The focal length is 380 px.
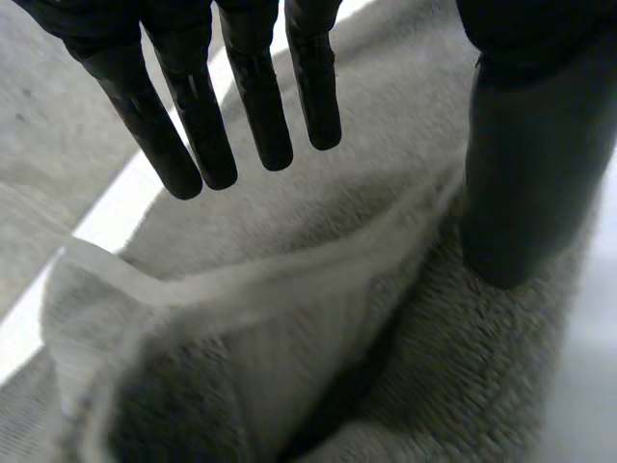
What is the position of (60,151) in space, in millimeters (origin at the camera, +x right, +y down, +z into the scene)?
(-387, -129, 583)

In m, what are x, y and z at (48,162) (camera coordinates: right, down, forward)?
(-0.398, -0.110, 0.572)

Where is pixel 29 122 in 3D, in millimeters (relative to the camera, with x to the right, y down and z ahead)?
(-414, -167, 555)

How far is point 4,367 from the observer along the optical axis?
412mm

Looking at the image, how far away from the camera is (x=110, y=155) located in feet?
2.083

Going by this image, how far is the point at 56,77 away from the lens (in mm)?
578

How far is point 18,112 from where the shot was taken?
545mm

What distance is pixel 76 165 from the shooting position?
0.599m

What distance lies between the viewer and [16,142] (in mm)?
544

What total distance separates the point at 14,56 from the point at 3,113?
0.282ft

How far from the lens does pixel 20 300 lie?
539 millimetres

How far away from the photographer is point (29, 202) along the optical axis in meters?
0.556

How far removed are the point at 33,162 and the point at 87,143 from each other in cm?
8.3

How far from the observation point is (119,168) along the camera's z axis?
25.34 inches
